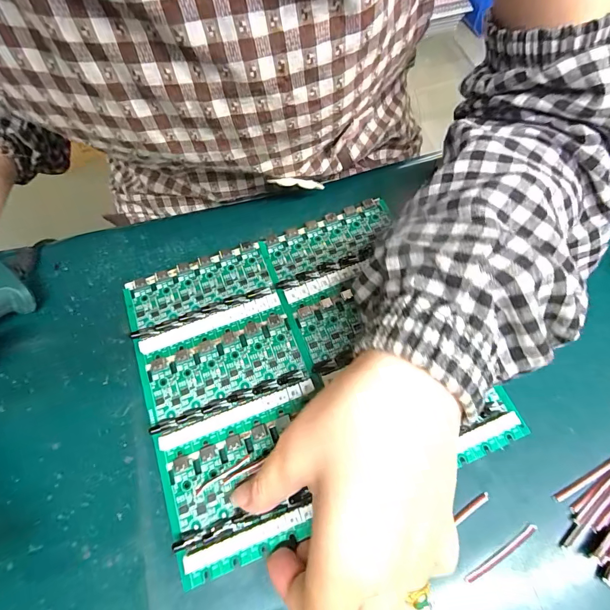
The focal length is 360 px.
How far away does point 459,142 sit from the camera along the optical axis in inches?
7.97

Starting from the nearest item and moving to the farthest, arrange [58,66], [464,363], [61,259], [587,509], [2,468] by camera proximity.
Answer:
[464,363] < [58,66] < [587,509] < [2,468] < [61,259]

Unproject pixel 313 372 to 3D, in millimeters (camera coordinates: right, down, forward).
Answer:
(6, 43, 228)

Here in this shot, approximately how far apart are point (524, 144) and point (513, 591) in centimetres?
23.0

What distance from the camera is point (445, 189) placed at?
0.194 m

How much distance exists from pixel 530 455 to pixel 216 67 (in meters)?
0.268

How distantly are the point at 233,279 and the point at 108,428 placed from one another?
12.4cm

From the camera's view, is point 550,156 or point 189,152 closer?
point 550,156

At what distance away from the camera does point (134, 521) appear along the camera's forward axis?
0.203 meters

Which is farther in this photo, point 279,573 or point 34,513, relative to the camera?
point 34,513

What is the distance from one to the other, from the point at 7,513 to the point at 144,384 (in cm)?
10.0

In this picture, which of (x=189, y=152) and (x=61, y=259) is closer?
(x=189, y=152)

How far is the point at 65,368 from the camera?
0.785ft

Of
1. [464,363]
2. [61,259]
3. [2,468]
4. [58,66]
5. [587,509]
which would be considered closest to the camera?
[464,363]

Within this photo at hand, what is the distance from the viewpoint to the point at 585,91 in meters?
0.174

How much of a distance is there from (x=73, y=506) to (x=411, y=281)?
22.6 centimetres

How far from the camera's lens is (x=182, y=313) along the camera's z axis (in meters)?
0.248

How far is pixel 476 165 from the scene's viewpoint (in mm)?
185

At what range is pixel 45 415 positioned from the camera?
22.7cm

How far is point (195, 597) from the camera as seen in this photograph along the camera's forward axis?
0.187m

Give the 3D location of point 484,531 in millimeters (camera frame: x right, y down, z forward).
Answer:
(99, 125, 197)

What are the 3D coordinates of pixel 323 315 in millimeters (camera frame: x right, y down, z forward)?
(13, 8, 245)

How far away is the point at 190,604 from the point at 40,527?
9.6 cm
